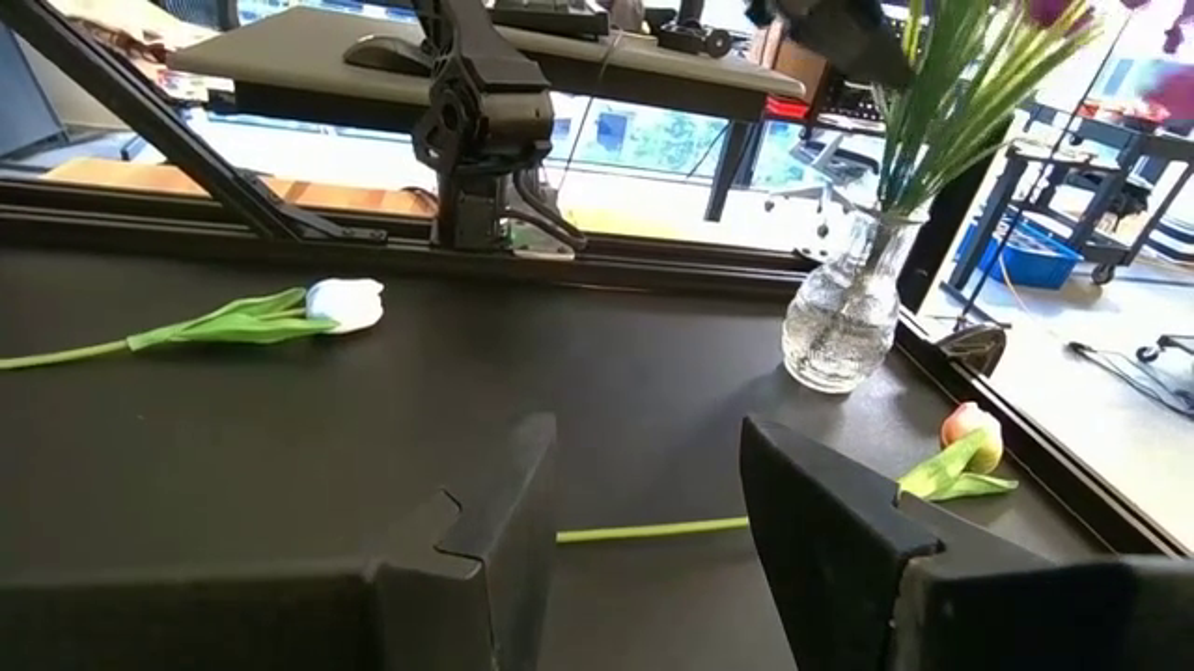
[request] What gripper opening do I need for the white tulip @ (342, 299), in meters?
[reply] About 0.045 m.
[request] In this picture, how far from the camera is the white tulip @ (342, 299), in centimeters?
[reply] The camera is 38.0 cm from the white tulip @ (342, 299).
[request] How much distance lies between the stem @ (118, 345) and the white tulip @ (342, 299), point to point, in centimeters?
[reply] Best guess: 12.0 cm.
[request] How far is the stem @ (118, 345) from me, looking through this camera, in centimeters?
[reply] About 33.8 cm from the camera.
